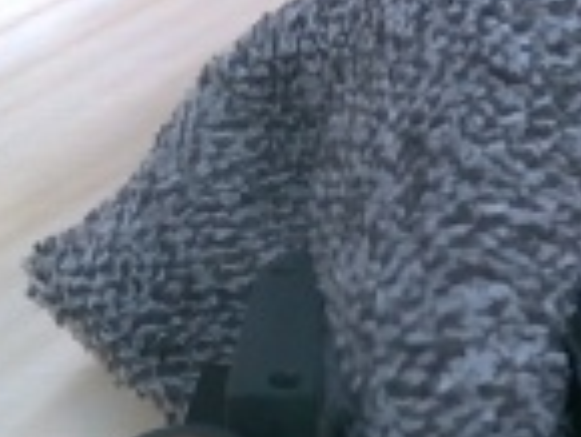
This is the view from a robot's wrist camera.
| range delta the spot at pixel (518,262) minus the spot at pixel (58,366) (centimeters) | -6.1 |
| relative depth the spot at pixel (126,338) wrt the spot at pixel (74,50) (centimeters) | -7.1 |
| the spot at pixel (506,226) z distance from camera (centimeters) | 7.8 |
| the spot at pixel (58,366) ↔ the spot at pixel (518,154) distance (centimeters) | 8.7 |
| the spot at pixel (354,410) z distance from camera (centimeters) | 7.6 |
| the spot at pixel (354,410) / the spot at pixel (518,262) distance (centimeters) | 2.0 |
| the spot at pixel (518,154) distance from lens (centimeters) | 7.9 |
